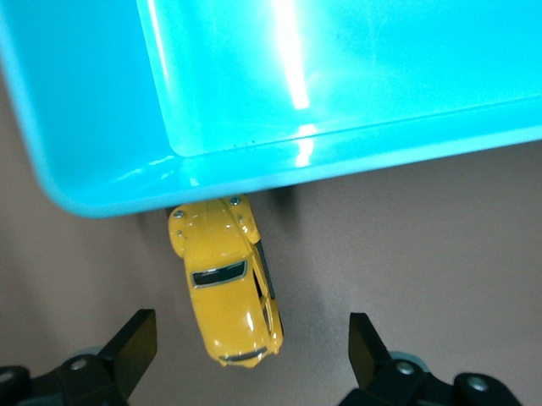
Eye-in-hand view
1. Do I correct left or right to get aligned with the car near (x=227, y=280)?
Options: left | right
left
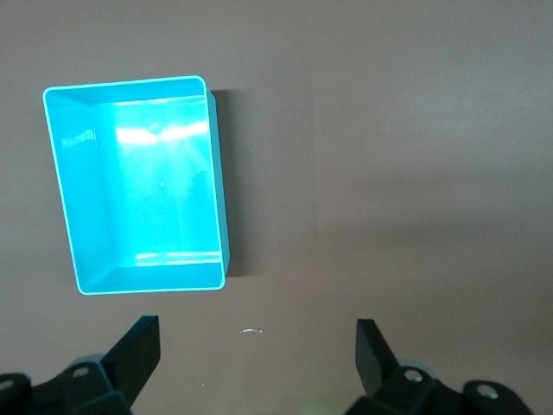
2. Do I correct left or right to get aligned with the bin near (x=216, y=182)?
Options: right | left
left
